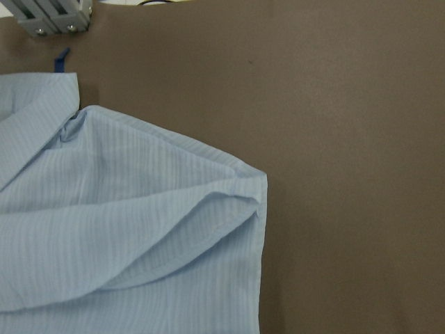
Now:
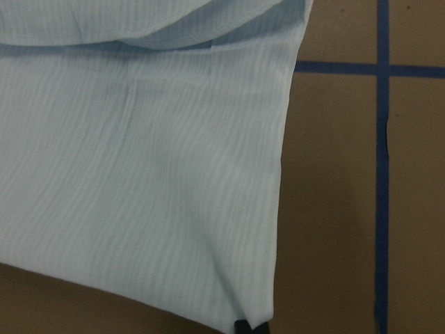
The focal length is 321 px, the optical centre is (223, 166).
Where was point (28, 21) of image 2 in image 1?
out of view
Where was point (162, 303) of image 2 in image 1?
out of view
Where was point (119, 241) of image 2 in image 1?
out of view
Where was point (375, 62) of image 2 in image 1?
out of view
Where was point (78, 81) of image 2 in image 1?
out of view
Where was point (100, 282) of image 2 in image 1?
out of view
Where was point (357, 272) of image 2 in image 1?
out of view
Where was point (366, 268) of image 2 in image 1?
out of view
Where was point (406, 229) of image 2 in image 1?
out of view
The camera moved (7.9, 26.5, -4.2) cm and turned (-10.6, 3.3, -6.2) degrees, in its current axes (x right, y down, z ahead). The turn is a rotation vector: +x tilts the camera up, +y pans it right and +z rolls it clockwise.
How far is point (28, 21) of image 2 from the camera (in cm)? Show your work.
Same point in image 1: out of view, so can't triangulate
Estimated depth ≈ 25.6 cm
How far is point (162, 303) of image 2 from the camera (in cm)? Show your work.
Same point in image 1: out of view, so can't triangulate
Estimated depth ≈ 19.5 cm
